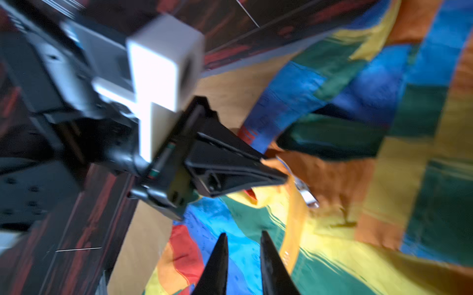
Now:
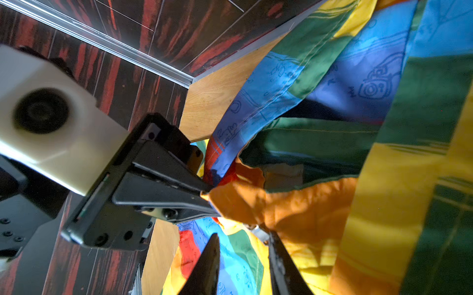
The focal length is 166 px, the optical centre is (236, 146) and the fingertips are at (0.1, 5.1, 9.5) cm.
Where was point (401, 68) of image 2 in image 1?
[399, 89]
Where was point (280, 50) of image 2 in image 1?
[300, 61]
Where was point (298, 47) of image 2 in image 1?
[317, 61]
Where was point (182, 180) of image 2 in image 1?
[243, 150]
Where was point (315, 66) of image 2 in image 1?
[337, 78]
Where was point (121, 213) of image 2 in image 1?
[183, 177]
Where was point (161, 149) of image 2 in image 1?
[220, 124]
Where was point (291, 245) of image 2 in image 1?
[326, 206]
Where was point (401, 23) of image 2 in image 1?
[400, 59]
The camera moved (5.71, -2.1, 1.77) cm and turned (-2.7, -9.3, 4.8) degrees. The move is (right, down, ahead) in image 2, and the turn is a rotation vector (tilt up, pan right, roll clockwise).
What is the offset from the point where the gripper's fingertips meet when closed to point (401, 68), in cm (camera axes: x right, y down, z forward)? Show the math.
Match in image 1: (399, 89)
Lens distortion: small
With the camera's turn undone = (399, 89) rotated by (2.7, 9.3, -4.8) degrees = (460, 49)
Parallax in x = 460 − 401 = 59 px
Pixels from centre = 460 − 236 = 224 px
Depth = (focal length × move right − pixels from centre × move ahead) / parallax = (166 × 5.71 − 224 × 1.77) / 59 = (947.86 − 396.48) / 59 = 551.38 / 59 = 9.3 cm
Right of the camera ≈ 9.3 cm
Down from the camera ≈ -4.2 cm
From the fingertips = (right, down, depth) − fingertips = (9.3, -4.2, 9.3) − (0.1, 5.1, 9.5) = (9.2, -9.3, -0.2) cm
Between the fingers? no
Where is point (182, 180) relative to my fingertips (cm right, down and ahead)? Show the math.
Match in image 1: (243, 150)
Lens distortion: small
With the camera's turn undone = (243, 150) rotated by (2.7, 9.3, -4.8) degrees = (270, 140)
Parallax in x = 270 − 182 = 88 px
Pixels from centre = 270 − 236 = 34 px
Depth = (focal length × move right − pixels from centre × move ahead) / parallax = (166 × 5.71 − 34 × 1.77) / 88 = (947.86 − 60.18) / 88 = 887.68 / 88 = 10.1 cm
Right of the camera ≈ -3.3 cm
Down from the camera ≈ 1.9 cm
From the fingertips = (right, down, depth) − fingertips = (-3.3, 1.9, 10.1) − (0.1, 5.1, 9.5) = (-3.4, -3.2, 0.6) cm
Between the fingers? no
